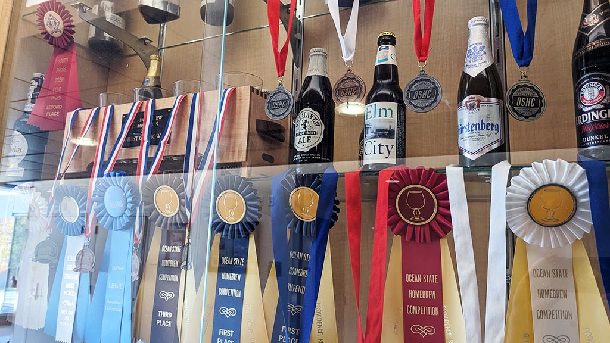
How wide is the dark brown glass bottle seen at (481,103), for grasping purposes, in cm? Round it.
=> around 7 cm
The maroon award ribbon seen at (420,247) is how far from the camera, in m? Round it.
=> around 1.04 m
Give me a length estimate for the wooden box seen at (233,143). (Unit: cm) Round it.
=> around 36 cm
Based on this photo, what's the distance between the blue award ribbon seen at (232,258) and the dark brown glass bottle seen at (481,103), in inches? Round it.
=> around 18 in
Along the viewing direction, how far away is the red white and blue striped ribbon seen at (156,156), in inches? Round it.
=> around 47 in
